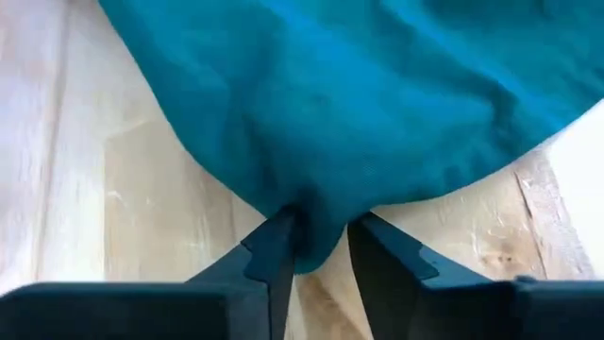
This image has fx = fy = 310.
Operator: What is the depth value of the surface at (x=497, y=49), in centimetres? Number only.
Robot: 12.6
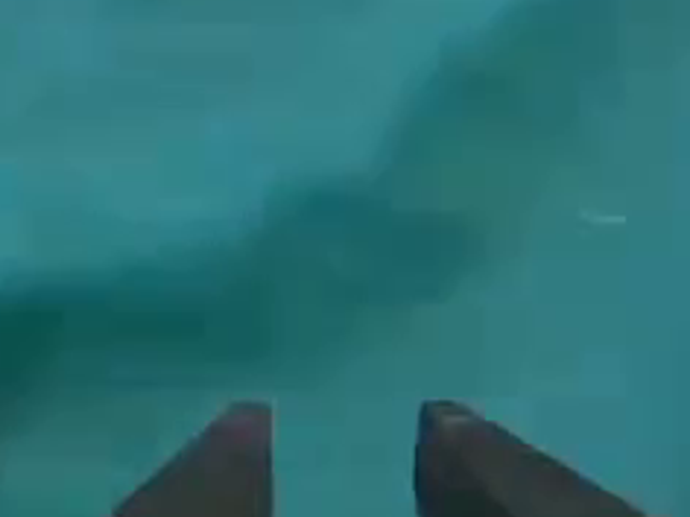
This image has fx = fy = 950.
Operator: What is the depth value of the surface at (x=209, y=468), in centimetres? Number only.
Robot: 8.4
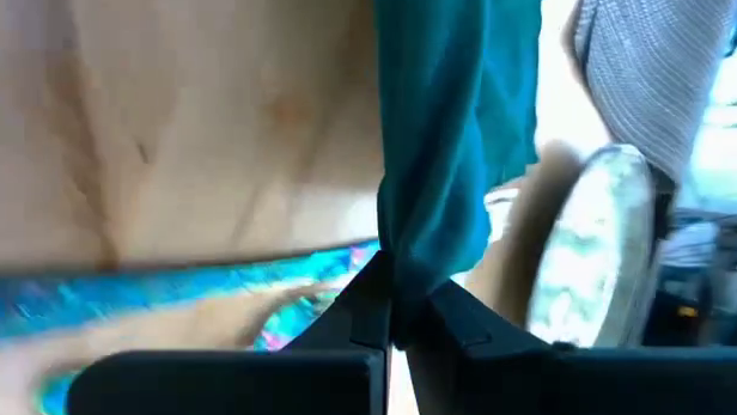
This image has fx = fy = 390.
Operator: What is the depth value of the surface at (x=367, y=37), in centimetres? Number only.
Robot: 15.8
